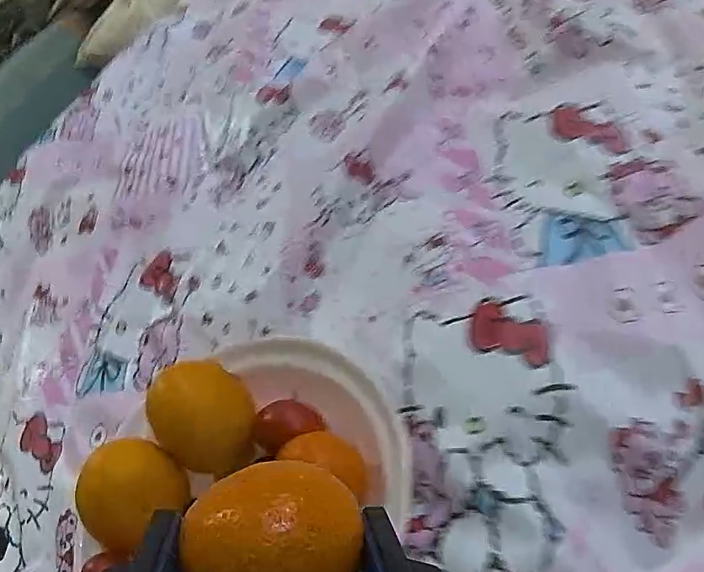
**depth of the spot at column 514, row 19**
About 376 millimeters from the camera.

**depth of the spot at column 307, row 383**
About 271 millimeters from the camera.

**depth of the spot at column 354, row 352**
About 276 millimeters from the camera.

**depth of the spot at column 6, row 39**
About 686 millimeters from the camera.

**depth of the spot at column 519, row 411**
About 208 millimeters from the camera.

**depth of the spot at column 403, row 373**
About 250 millimeters from the camera.

